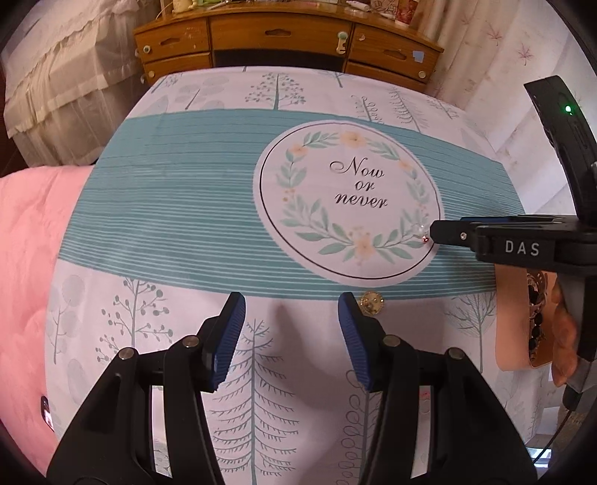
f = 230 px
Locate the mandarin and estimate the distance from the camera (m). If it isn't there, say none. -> none
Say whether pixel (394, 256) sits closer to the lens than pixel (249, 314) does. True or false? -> False.
